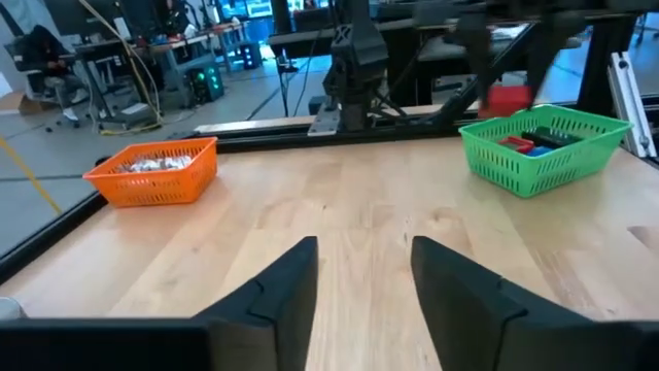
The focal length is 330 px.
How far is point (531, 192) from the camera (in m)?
0.355
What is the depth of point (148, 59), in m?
3.702
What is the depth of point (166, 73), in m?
3.767
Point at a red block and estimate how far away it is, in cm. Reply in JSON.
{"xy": [509, 98], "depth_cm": 31.0}
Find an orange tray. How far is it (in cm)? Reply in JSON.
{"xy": [166, 187], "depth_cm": 44.1}
